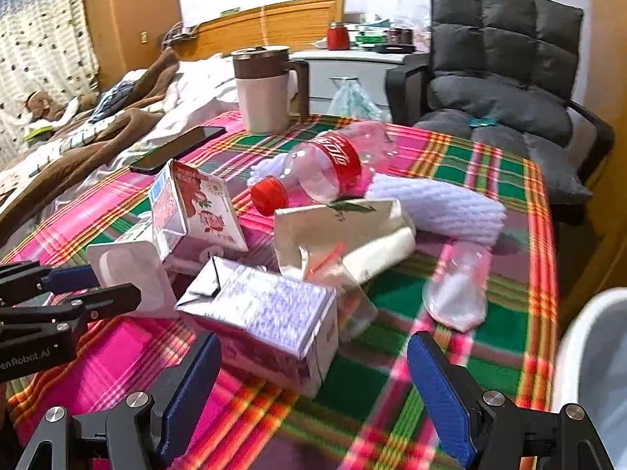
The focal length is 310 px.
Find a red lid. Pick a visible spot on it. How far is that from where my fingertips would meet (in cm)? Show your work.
Where the fingertips would meet: pixel (313, 343), depth ≈ 12.9 cm
Red lid: pixel (269, 195), depth ≈ 24.0 cm
Forward = object depth - fingertip depth = 24.0 - 12.9 = 11.1 cm
Right of the fingertips ≈ -3.3 cm
Down from the fingertips ≈ -8.6 cm
Total distance = sqrt(forward^2 + right^2 + down^2) = sqrt(11.1^2 + (-3.3)^2 + (-8.6)^2) = 14.4 cm
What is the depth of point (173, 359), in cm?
17.1
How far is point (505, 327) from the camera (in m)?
0.167
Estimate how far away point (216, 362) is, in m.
0.106
